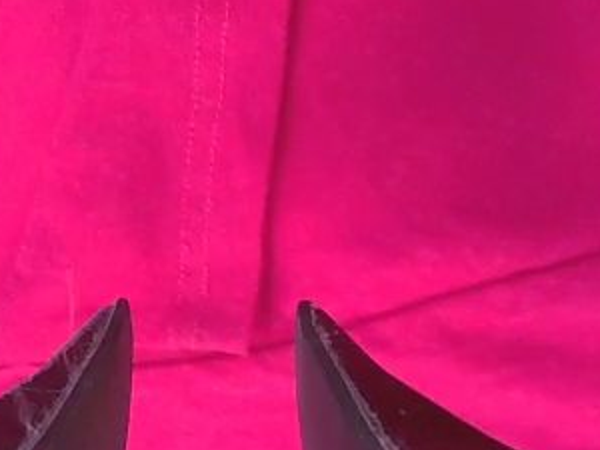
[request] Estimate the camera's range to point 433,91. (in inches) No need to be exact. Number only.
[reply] 7
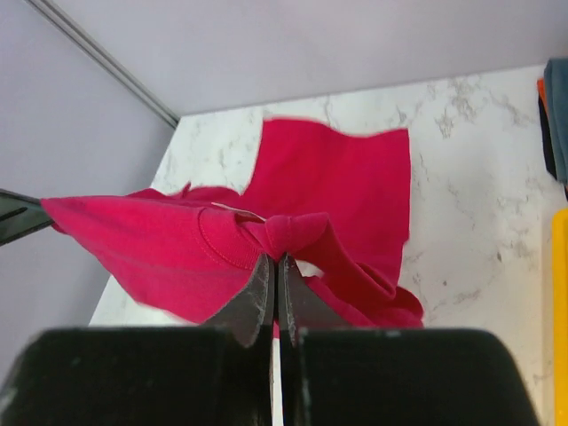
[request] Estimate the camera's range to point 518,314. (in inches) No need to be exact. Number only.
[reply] 17
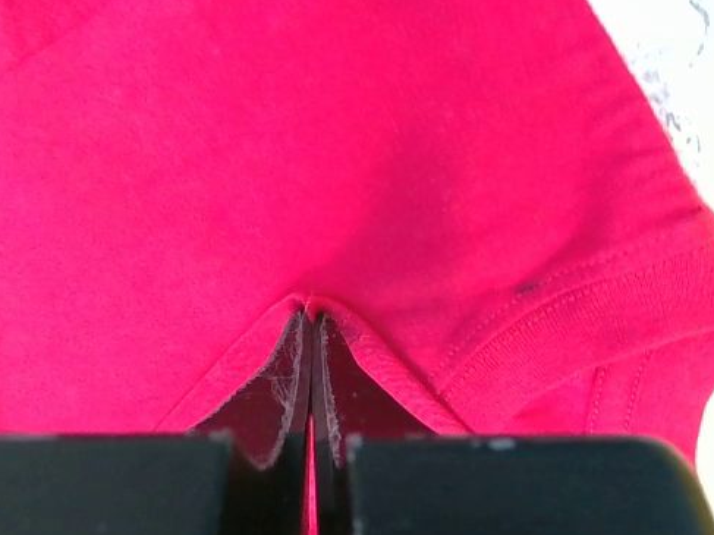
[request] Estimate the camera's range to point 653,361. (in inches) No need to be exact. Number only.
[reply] 6
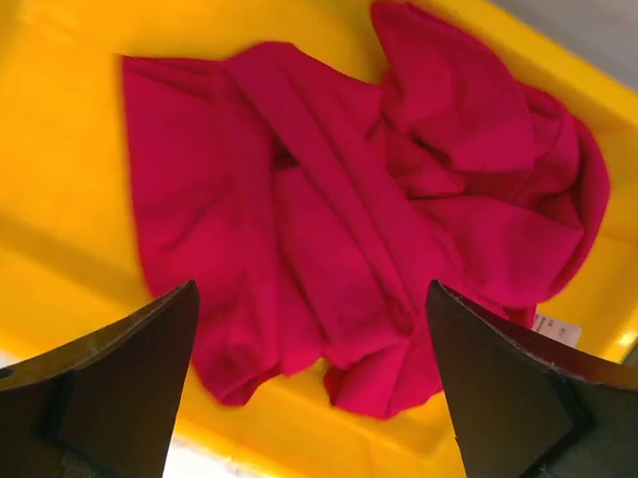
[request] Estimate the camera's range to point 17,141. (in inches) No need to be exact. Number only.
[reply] 10
